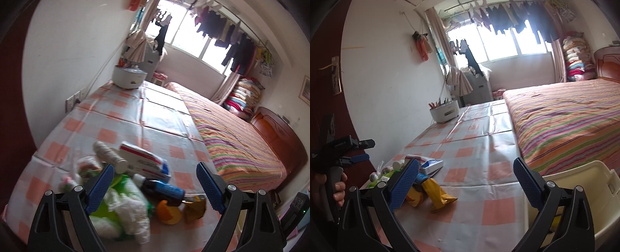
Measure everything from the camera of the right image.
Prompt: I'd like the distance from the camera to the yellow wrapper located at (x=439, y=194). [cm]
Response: The camera is 19.7 centimetres from the yellow wrapper located at (x=439, y=194).

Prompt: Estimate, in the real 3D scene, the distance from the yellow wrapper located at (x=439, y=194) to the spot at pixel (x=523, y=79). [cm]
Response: About 285.8 centimetres.

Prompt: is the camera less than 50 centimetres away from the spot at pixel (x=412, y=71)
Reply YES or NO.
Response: NO

